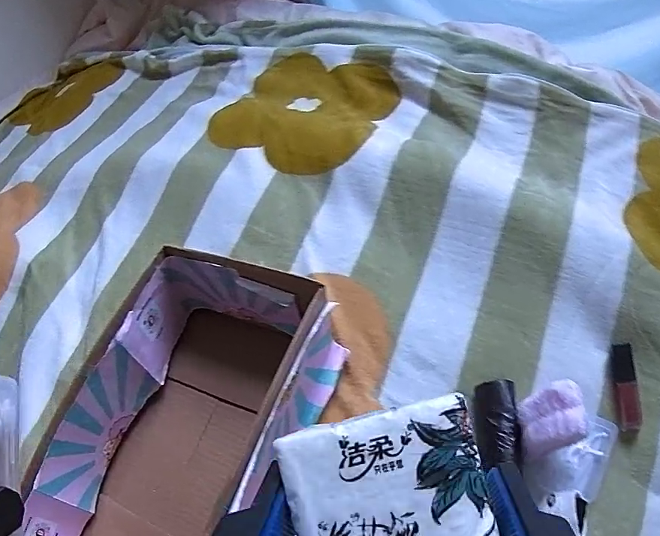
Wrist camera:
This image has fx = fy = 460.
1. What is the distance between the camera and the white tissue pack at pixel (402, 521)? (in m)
0.08 meters
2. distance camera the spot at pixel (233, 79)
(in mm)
732 millimeters
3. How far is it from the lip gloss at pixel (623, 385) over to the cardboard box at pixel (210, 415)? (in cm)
40 centimeters
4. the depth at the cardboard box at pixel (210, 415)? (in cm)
42 centimeters
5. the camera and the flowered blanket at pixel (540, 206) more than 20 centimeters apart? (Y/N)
Y
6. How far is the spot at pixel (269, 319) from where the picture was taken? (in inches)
17 inches
